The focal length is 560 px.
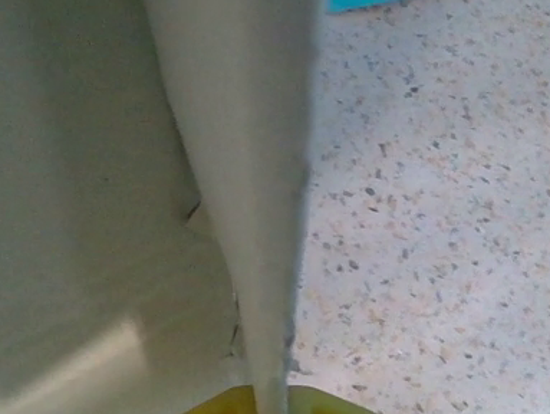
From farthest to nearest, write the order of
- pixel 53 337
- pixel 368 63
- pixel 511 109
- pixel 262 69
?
pixel 511 109, pixel 368 63, pixel 262 69, pixel 53 337

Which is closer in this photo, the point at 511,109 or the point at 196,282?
the point at 196,282

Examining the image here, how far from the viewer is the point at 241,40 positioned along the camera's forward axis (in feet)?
0.47

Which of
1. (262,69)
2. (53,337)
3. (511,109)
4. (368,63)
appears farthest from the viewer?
(511,109)

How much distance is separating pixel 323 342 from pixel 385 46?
103 millimetres

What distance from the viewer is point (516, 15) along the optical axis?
0.22 meters

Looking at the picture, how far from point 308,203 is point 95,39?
75 millimetres

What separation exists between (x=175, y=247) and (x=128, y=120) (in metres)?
0.04

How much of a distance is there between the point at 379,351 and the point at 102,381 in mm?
78

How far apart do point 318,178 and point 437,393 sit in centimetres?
7.4

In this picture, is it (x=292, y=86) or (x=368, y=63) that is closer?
(x=292, y=86)

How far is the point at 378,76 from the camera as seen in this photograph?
0.620 feet

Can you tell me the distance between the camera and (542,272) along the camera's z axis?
7.70 inches

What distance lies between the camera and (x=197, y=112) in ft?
0.49

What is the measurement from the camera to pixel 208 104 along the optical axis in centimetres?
14.7

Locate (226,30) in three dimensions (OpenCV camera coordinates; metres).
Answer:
(-0.012, -0.045, 0.143)

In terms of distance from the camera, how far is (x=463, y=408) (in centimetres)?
17.0

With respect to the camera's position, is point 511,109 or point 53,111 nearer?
point 53,111

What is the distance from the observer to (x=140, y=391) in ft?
0.45

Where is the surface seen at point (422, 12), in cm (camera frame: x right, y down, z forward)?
(5.4, -7.1, 20.4)

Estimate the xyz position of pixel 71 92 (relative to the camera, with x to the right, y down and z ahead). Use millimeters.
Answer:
(-54, -30, 147)

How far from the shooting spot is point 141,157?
0.495 ft
